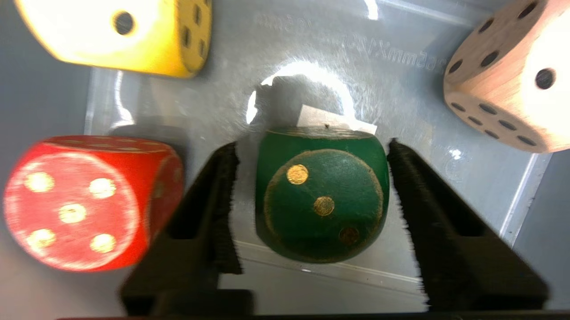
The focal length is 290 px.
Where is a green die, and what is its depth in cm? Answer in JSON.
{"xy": [321, 186], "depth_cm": 9.9}
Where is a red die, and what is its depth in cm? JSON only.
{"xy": [95, 186], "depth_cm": 10.4}
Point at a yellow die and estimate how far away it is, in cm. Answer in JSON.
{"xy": [143, 36], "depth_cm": 9.4}
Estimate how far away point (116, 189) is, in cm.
10.5
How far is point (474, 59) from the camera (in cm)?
11.7
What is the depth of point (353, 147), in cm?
10.1
